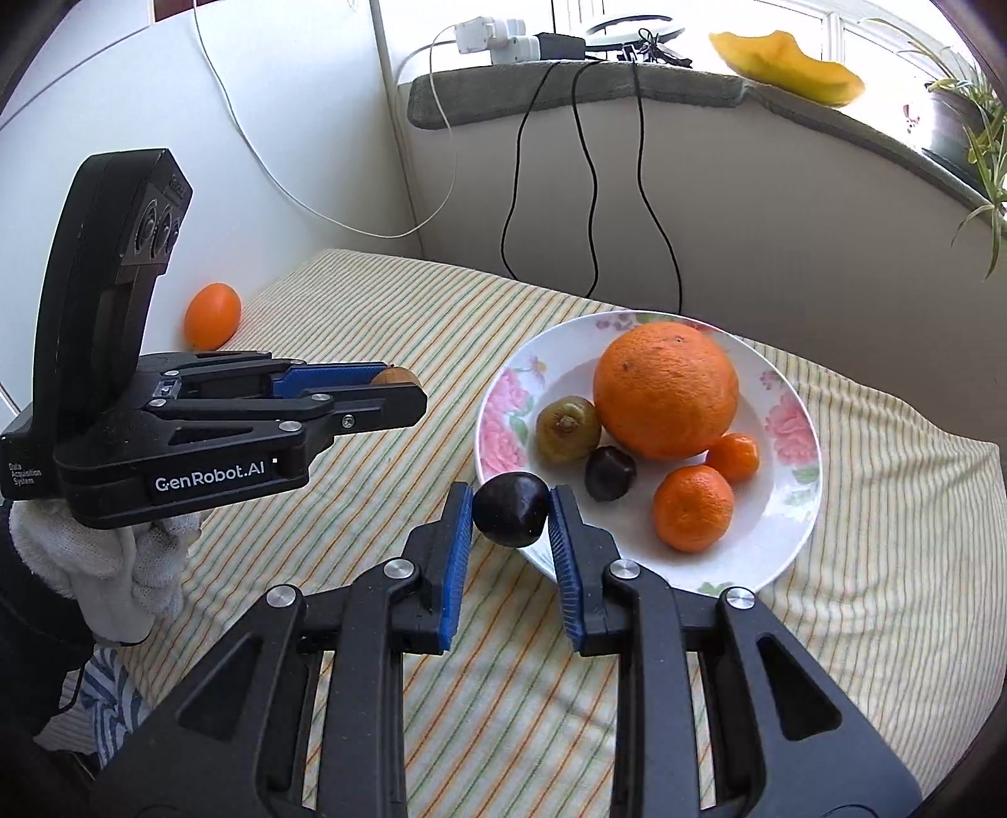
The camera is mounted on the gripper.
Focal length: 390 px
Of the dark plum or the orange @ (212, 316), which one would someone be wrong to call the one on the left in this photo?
the dark plum
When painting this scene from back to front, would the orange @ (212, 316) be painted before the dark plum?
yes
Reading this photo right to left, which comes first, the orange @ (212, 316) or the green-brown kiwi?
the green-brown kiwi
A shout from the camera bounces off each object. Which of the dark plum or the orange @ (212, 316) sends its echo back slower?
the orange
